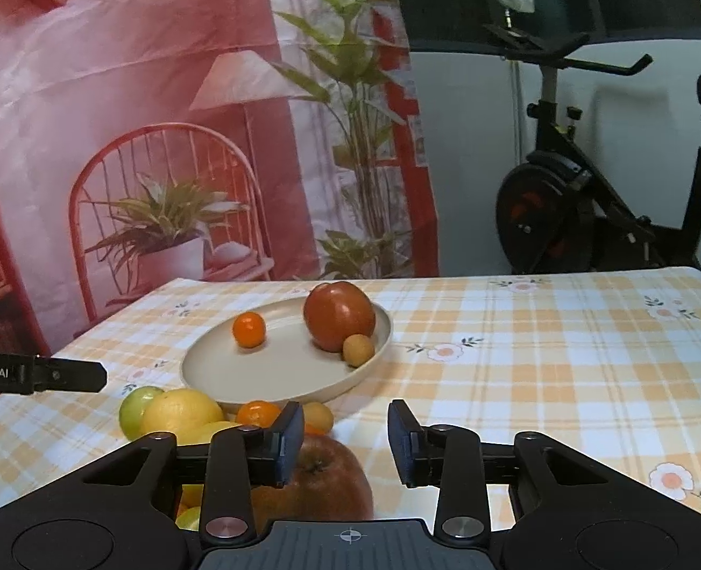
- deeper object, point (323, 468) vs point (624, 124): point (624, 124)
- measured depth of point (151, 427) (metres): 0.23
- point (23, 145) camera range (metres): 0.53
